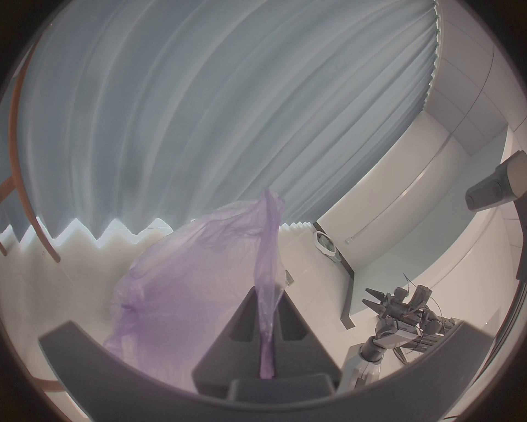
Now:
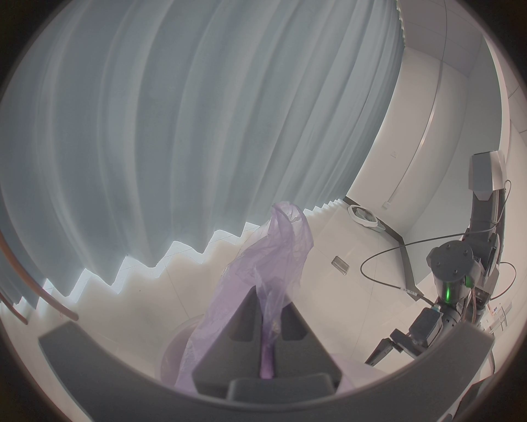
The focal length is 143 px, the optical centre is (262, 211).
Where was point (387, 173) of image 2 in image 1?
[359, 214]
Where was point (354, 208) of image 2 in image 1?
[319, 234]
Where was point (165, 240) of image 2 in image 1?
[152, 215]
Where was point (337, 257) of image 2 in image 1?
[286, 271]
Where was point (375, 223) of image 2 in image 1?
[333, 253]
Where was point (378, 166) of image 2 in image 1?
[352, 206]
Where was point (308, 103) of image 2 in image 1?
[299, 145]
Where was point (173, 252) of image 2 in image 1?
[154, 227]
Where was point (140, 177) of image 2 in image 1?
[153, 168]
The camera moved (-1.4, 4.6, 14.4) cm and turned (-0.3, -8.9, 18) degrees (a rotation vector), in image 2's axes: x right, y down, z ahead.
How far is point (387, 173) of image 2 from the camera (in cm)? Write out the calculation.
Same point in image 1: (359, 214)
Lens distortion: too large to triangulate
Depth by eye ≈ 135.4 cm
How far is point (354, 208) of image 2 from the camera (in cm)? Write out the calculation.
Same point in image 1: (319, 234)
Lens distortion: too large to triangulate
Depth by eye ≈ 159.8 cm
